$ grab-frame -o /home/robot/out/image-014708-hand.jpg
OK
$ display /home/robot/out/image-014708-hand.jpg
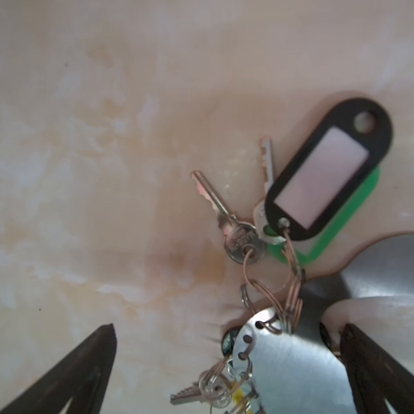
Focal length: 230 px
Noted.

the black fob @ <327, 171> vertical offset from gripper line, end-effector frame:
2.4 inches up.
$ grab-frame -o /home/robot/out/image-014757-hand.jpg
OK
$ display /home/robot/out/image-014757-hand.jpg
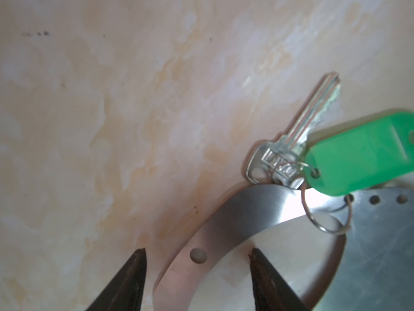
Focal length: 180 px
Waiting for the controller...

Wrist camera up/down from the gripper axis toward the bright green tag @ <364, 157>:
Up.
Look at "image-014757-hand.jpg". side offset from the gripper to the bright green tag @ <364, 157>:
2.7 inches right.
